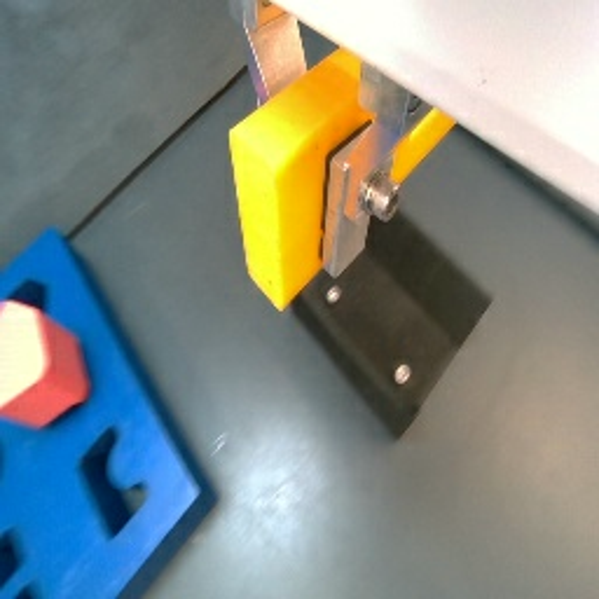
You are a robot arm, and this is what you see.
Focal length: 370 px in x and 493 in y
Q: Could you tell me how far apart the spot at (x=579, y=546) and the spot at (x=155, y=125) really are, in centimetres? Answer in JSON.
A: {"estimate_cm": 45.9}
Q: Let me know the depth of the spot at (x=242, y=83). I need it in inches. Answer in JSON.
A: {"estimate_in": 16.6}
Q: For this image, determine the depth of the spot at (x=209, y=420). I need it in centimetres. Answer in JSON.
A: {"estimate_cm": 30.7}
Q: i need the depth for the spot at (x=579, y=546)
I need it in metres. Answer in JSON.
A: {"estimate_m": 0.252}
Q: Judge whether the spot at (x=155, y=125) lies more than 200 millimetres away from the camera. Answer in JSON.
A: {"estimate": true}
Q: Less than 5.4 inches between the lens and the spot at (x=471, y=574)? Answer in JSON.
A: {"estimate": false}
